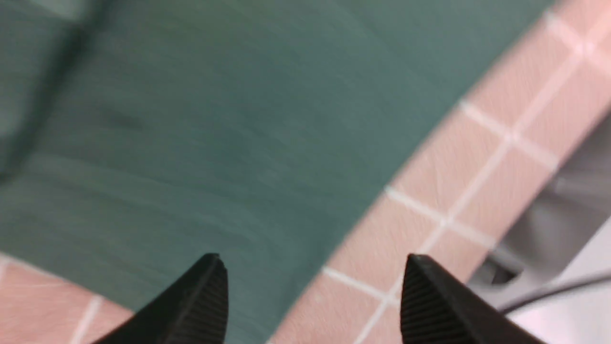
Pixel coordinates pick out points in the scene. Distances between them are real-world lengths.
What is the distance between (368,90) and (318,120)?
2.2 centimetres

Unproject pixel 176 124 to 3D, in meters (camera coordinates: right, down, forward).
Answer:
(-0.049, -0.020, 0.161)

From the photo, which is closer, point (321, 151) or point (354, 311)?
point (321, 151)

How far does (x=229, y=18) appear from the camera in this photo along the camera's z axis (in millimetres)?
152

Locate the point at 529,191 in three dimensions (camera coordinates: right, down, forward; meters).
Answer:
(0.105, 0.007, 0.206)

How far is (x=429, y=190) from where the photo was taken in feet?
0.63

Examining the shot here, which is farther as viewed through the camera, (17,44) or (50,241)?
(50,241)

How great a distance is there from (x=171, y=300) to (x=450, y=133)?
0.448 feet

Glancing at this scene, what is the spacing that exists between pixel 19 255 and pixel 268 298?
0.331 feet

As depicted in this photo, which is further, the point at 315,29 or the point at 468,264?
the point at 468,264

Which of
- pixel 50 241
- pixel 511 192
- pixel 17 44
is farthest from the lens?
pixel 511 192

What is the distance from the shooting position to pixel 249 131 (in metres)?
0.17

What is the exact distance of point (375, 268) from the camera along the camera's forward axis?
0.661 feet

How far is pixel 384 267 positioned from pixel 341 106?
0.08m

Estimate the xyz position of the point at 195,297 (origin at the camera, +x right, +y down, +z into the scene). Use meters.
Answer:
(-0.023, 0.025, 0.089)

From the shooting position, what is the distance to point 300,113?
167 millimetres

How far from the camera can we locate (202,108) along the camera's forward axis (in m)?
0.16

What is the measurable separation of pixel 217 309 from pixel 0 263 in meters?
0.12

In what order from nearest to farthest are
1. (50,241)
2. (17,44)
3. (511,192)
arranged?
(17,44) → (50,241) → (511,192)

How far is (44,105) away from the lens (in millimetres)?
150

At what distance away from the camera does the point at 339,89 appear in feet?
0.54

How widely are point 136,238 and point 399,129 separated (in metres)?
0.12

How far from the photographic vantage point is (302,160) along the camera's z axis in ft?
0.57
